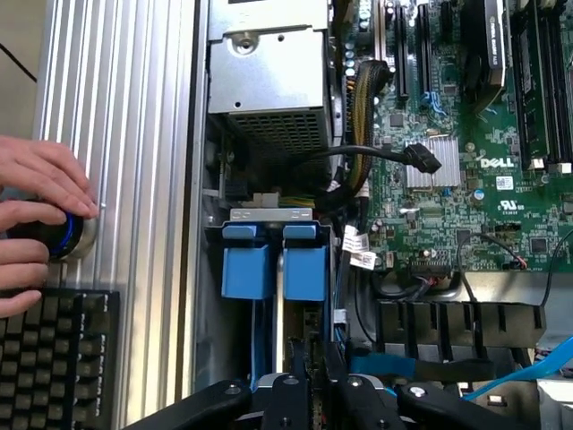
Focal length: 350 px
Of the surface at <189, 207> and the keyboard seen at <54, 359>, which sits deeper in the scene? keyboard seen at <54, 359>
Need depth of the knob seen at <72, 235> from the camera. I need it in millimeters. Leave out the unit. 355
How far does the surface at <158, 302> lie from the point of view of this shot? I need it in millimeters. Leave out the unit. 360
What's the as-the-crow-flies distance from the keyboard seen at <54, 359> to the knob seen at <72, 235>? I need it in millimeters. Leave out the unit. 120
